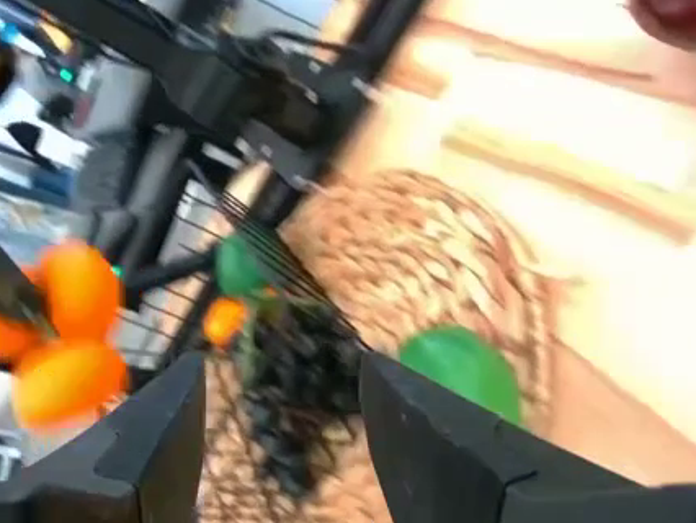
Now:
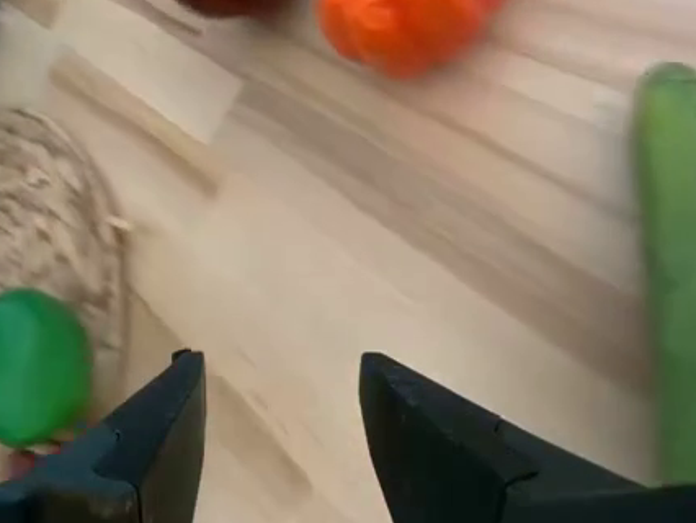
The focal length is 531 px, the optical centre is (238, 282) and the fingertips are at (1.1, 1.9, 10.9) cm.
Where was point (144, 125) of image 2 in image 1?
[575, 175]
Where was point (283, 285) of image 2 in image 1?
out of view
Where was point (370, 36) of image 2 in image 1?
out of view
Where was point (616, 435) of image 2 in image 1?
out of view
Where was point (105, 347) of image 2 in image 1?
[528, 398]
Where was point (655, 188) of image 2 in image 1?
out of view
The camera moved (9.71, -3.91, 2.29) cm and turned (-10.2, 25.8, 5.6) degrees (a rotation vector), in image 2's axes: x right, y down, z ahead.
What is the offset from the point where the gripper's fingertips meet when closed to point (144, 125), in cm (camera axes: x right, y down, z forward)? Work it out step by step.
Same point in image 1: (575, 175)
Lens distortion: small
Without the rotation = (575, 175) rotated by (10.2, -25.8, -5.6) degrees = (294, 77)
Shift in x = 294 - 144 = 150 px
Pixels from centre = 294 - 238 = 56 px
Depth = (focal length * move right - pixels from centre * move ahead) / shift = (531 * 9.71 - 56 * 2.29) / 150 = (5156.01 - 128.24) / 150 = 5027.77 / 150 = 33.5 cm
Right of the camera = (x - centre x) * depth / focal length = (144 - 238) * 33.5 / 531 = -5.9 cm
Down from the camera = (y - centre y) * depth / focal length = (125 - 282) * 33.5 / 531 = -9.9 cm
From the fingertips = (right, down, depth) - fingertips = (-5.9, -9.9, 33.5) - (1.1, 1.9, 10.9) = (-7.0, -11.8, 22.6) cm
Between the fingers? no
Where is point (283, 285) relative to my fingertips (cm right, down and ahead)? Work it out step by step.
Same point in image 1: out of view, so can't triangulate
Estimated depth ~ 26.0 cm
Right of the camera = (x - centre x) * depth / focal length = (283 - 238) * 26.0 / 531 = 2.2 cm
Down from the camera = (y - centre y) * depth / focal length = (285 - 282) * 26.0 / 531 = 0.1 cm
From the fingertips = (right, down, depth) - fingertips = (2.2, 0.1, 26.0) - (1.1, 1.9, 10.9) = (1.1, -1.8, 15.1) cm
Between the fingers? no
